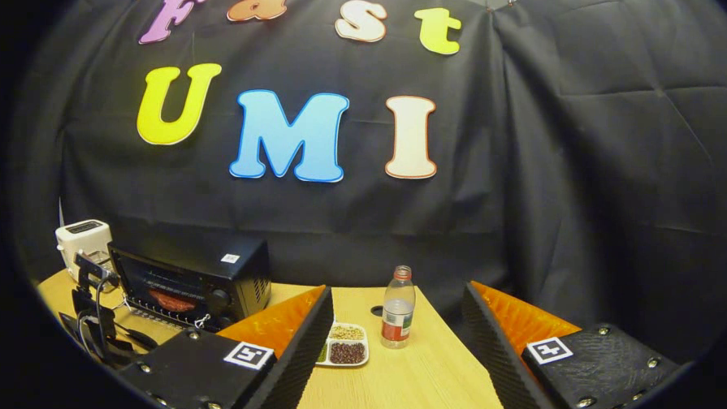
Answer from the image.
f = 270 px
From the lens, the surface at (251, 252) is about 50.7 centimeters away.
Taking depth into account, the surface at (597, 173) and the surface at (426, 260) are 59.9 centimeters apart.
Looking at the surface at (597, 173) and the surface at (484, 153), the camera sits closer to the surface at (597, 173).
